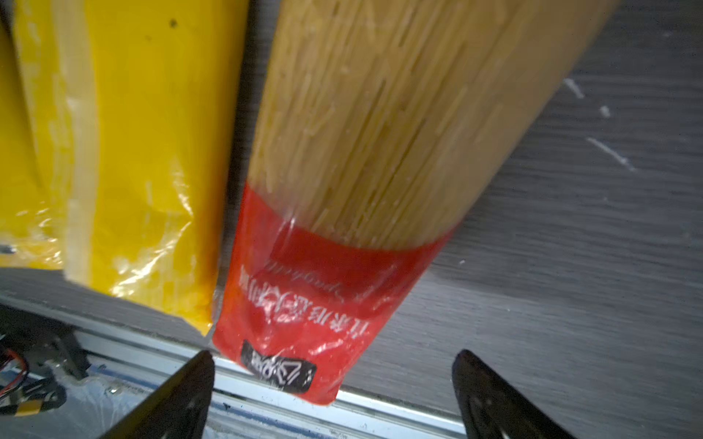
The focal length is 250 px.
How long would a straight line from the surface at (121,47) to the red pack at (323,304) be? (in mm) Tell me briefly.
Close to 106 millimetres.
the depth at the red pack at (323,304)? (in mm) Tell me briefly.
Its depth is about 99 millimetres.
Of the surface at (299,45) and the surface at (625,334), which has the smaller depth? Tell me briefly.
The surface at (299,45), I think.
